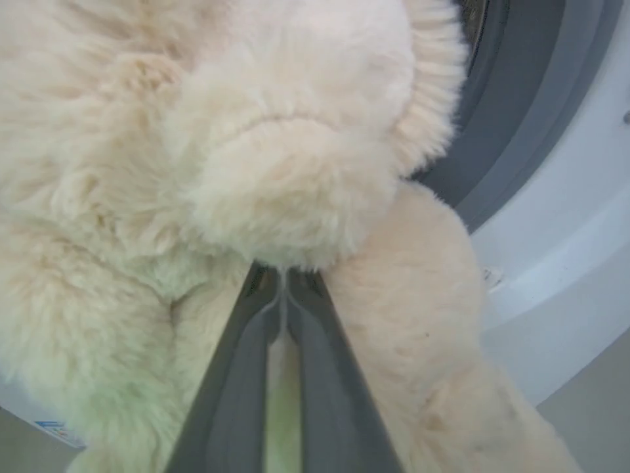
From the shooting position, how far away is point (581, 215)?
0.202 metres

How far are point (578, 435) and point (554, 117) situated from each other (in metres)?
0.522

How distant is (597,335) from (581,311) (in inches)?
2.00

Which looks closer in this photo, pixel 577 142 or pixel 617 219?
pixel 577 142

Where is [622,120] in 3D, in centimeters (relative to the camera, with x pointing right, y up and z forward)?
(15.3, 5.8, 16.1)

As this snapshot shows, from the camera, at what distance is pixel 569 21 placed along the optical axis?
0.444 feet

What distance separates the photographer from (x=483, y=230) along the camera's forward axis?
0.688 ft

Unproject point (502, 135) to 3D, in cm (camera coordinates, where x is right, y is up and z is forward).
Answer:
(10.4, 5.6, 18.2)

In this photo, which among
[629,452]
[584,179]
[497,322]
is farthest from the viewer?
[629,452]

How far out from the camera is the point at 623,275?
21.2 cm

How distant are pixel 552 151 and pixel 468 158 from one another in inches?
1.69

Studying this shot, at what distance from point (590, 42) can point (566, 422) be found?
54.9cm

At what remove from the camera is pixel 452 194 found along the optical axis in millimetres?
212

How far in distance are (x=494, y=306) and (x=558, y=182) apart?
10.4 cm

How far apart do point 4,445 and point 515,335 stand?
705 millimetres

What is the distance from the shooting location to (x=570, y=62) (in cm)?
14.2

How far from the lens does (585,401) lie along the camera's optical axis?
19.52 inches

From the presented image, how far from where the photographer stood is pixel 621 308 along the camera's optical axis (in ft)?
0.776

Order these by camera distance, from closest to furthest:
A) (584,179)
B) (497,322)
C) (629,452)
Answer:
1. (584,179)
2. (497,322)
3. (629,452)

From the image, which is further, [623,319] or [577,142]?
[623,319]

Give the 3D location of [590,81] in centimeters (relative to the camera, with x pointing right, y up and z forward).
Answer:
(12.3, 6.9, 14.4)

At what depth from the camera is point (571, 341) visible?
0.870 feet
